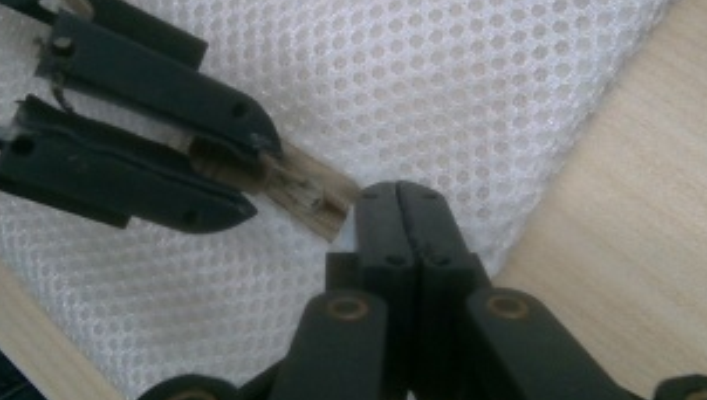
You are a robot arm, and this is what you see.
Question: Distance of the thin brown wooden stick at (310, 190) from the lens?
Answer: 11.2cm

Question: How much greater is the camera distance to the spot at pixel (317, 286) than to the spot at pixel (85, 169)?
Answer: 2.6cm

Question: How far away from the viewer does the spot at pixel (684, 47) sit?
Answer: 10.5cm

